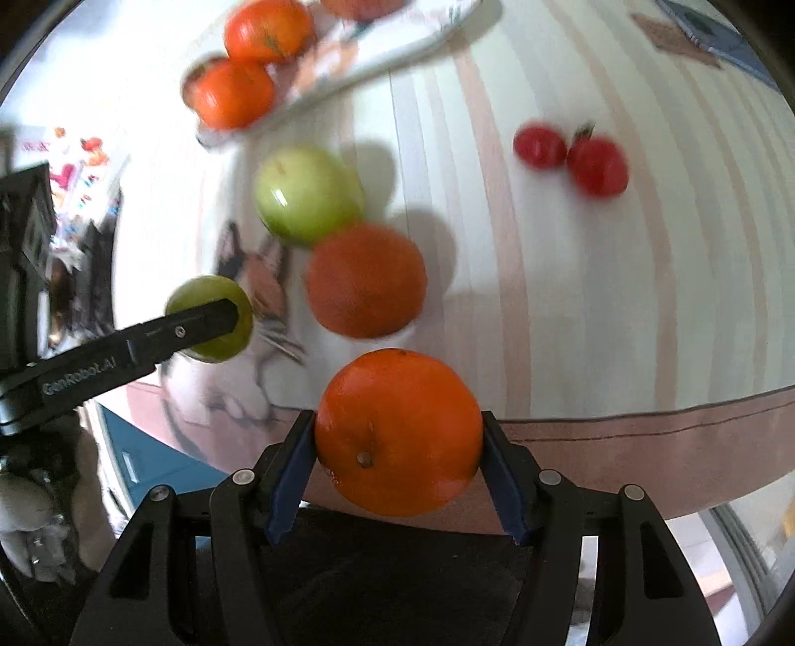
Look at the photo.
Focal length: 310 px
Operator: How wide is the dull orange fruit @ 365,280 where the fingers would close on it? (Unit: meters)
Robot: The span of the dull orange fruit @ 365,280 from edge to edge is 0.055 meters.
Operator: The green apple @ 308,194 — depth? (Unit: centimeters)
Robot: Along the camera's viewing axis, the green apple @ 308,194 is 13.1 centimeters out.
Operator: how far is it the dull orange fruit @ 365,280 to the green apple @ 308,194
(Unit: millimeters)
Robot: The distance of the dull orange fruit @ 365,280 from the green apple @ 308,194 is about 53 millimeters.
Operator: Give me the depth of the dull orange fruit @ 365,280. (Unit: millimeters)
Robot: The dull orange fruit @ 365,280 appears at a camera distance of 126 millimeters.
